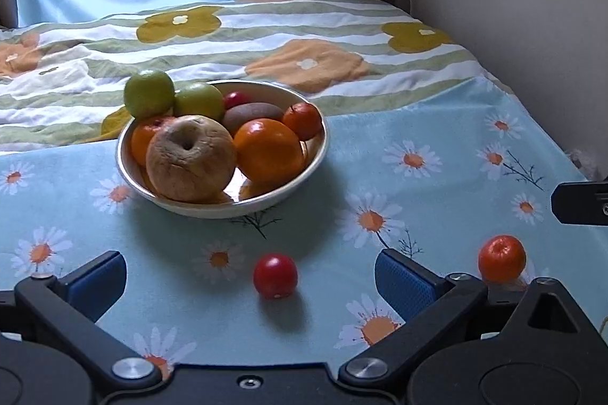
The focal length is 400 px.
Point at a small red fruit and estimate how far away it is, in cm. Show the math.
Pixel: (276, 275)
Endpoints: (252, 276), (298, 276)
Size in pixels = 298 - 252 = 46 px
Physical size: about 3.1 cm
Depth = focal length * physical size / size in pixels = 400 * 3.1 / 46 = 27.0 cm
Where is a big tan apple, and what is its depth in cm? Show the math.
Pixel: (190, 161)
Endpoints: (145, 155), (236, 163)
Size in pixels = sqrt((236 - 145)^2 + (163 - 155)^2) = 91 px
Physical size: about 7.2 cm
Depth = focal length * physical size / size in pixels = 400 * 7.2 / 91 = 31.6 cm
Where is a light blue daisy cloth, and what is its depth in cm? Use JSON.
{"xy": [416, 137], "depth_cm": 41.0}
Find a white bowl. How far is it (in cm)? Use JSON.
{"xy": [311, 168], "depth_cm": 32.4}
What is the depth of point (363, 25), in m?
1.133
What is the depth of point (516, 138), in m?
0.398
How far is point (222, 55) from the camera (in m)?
1.009
